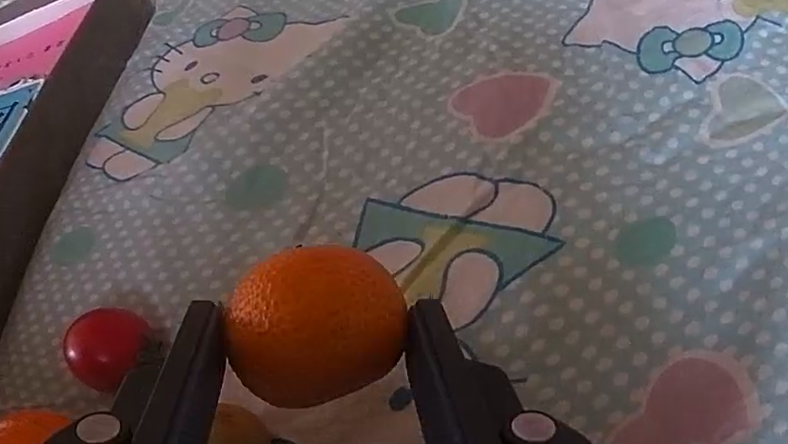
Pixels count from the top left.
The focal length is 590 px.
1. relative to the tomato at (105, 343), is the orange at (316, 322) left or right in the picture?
Right
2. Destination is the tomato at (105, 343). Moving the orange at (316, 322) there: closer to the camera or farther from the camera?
Farther
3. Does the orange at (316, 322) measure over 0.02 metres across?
Yes
